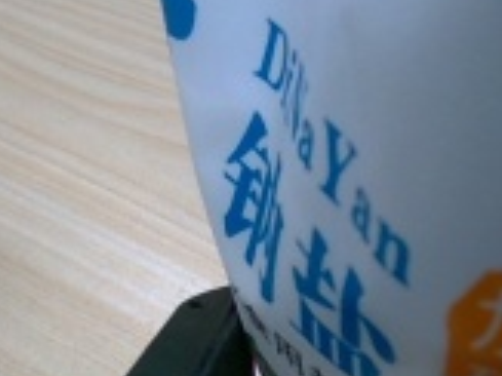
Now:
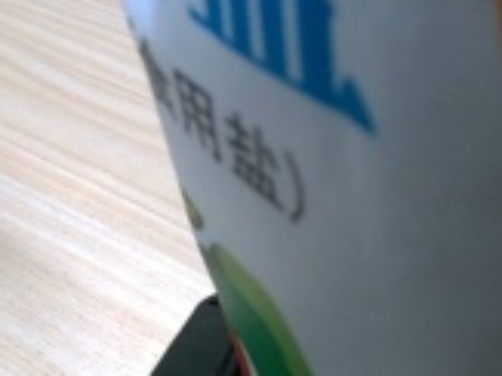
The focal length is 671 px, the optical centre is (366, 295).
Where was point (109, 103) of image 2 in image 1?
[74, 80]
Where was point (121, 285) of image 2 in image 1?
[75, 267]
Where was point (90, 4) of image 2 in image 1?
out of view
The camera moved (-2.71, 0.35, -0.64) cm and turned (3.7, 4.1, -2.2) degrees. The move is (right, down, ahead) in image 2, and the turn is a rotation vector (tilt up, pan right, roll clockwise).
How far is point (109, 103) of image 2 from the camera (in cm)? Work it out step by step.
In image 1: (74, 80)
Lens distortion: small
Without the rotation = (74, 80) rotated by (-3.7, -4.1, 2.2) degrees = (29, 108)
Parallax in x = 29 - 109 = -80 px
Pixels from centre = 29 - 366 = -337 px
Depth = (focal length * move right - pixels from centre * move ahead) / parallax = (671 * (-2.71) - (-337) * (-0.64)) / (-80) = (-1818.41 - 215.68) / (-80) = -2034.09 / (-80) = 25.4 cm
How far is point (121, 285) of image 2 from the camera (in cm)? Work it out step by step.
In image 1: (75, 267)
Lens distortion: small
Without the rotation = (75, 267) rotated by (-3.7, -4.1, 2.2) degrees = (17, 298)
Parallax in x = 17 - 121 = -104 px
Pixels from centre = 17 - 366 = -349 px
Depth = (focal length * move right - pixels from centre * move ahead) / parallax = (671 * (-2.71) - (-349) * (-0.64)) / (-104) = (-1818.41 - 223.36) / (-104) = -2041.77 / (-104) = 19.6 cm
